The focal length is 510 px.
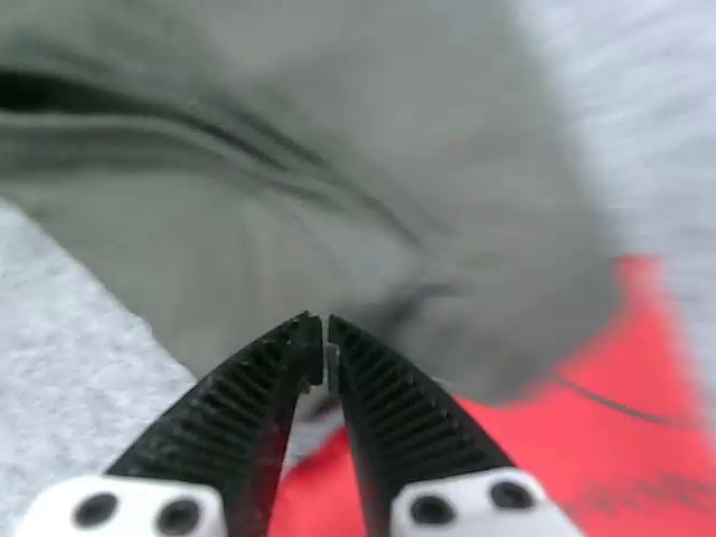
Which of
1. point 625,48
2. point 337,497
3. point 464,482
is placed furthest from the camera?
point 337,497

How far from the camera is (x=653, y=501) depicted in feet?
0.55

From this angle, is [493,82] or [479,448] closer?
[479,448]

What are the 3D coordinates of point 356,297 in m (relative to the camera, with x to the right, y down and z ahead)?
(0.001, 0.010, 0.142)

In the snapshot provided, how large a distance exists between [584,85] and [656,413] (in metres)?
0.10

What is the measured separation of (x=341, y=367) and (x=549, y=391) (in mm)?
72

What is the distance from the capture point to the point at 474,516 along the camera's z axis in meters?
0.07

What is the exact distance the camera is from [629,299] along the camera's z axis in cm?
15.0

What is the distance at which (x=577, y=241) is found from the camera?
14.6 cm

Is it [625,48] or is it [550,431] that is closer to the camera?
[625,48]

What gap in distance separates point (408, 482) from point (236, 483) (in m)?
0.03

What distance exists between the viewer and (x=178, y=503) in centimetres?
7.4

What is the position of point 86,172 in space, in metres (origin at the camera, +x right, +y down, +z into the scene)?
(-0.073, -0.025, 0.140)

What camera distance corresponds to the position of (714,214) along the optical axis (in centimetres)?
15.1

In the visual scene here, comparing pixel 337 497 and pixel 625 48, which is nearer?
pixel 625 48

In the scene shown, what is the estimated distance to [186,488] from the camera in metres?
0.07

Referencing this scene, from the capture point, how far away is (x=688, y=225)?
0.15 meters

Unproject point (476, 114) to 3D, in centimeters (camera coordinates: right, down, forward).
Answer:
(3.3, -3.9, 13.5)

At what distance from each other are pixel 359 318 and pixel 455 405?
0.05 meters

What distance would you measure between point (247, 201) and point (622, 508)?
0.15 metres

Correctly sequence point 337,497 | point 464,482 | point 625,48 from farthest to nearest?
point 337,497 → point 625,48 → point 464,482

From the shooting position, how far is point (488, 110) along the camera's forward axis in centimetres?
13.6

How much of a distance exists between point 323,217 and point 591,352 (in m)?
0.09
